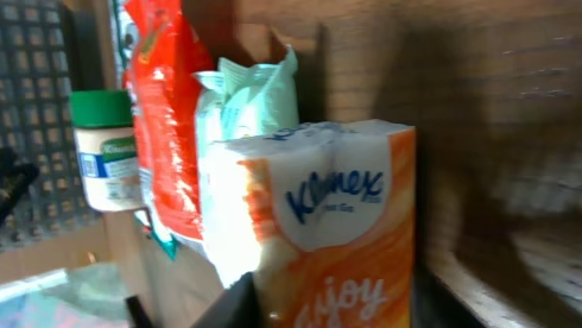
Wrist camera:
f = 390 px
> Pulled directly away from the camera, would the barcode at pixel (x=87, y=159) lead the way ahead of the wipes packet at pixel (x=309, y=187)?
Yes.
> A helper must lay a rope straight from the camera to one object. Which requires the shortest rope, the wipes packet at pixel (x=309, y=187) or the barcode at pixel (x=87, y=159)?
The wipes packet.
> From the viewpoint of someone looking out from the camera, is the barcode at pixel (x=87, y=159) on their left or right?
Left.
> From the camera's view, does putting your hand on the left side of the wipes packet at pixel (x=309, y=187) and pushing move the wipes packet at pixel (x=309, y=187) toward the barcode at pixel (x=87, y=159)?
No.
